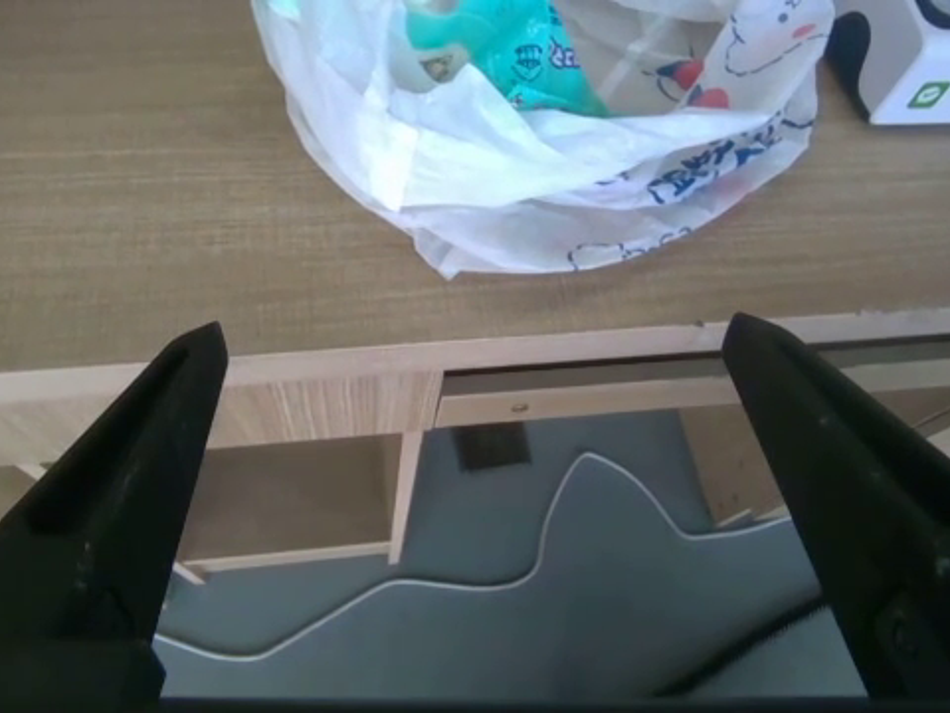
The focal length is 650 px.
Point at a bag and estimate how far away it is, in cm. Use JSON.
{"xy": [572, 147], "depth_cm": 26.8}
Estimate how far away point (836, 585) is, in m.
0.094
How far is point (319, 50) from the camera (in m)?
0.284
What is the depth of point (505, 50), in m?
0.292
